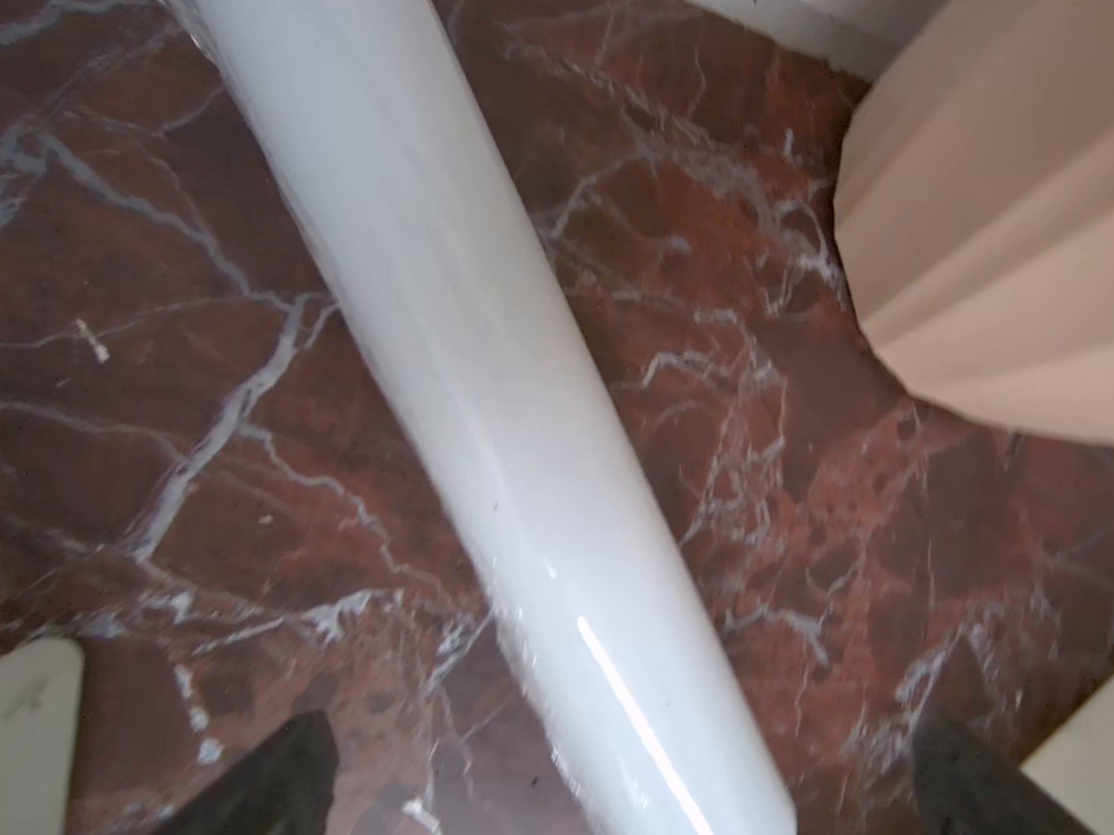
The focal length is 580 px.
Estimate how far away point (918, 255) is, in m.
0.192
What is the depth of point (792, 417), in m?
0.234
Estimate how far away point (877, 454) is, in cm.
24.7
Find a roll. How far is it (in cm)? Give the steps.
Position in the image: (437, 327)
Opposite edges: (405, 436), (590, 353)
Size in pixels = √((590 - 405)² + (436 - 353)²) = 203 px
True size ≈ 5.4 cm
Depth = focal length · true size / size in pixels = 580 · 5.4 / 203 = 15.4 cm
